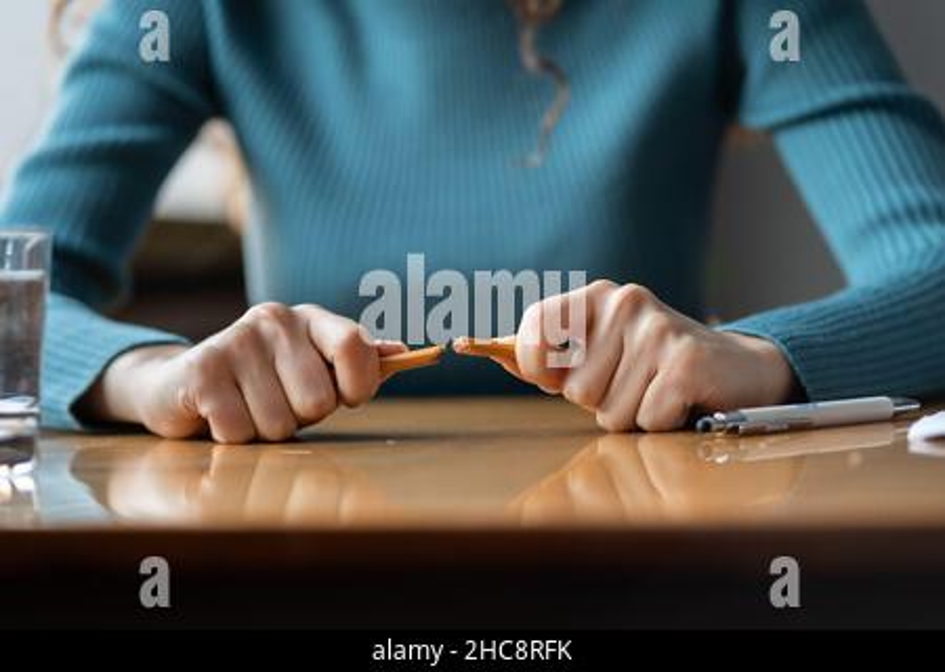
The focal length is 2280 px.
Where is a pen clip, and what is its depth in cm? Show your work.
Position in the image: (773, 427)
Edge pixels: (738, 429), (811, 423)
Size in the image = √((811 − 738)² + (429 − 423)²) = 73 px
Real size ≈ 4.1 cm
Distance = focal length × real size ÷ size in the image = 2280 × 4.1 ÷ 73 = 128.1 cm
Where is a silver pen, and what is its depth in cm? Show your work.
Position in the image: (807, 414)
Edge pixels: (696, 427), (920, 404)
Size in the image = √((920 − 696)² + (427 − 404)²) = 225 px
Real size ≈ 12.8 cm
Distance = focal length × real size ÷ size in the image = 2280 × 12.8 ÷ 225 = 129.7 cm
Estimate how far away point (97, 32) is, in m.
1.710
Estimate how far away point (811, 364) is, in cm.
137.5
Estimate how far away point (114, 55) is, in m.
1.696
